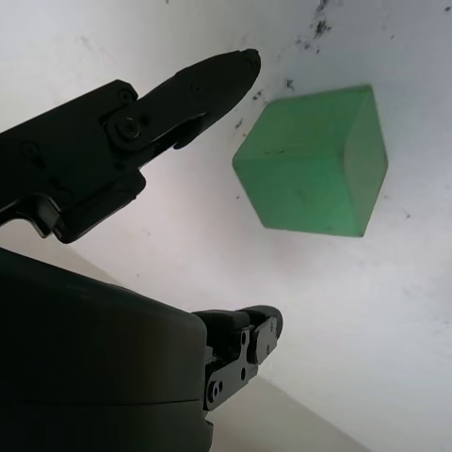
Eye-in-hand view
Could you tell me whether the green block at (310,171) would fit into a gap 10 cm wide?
yes

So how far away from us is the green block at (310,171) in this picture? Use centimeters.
14.8 cm

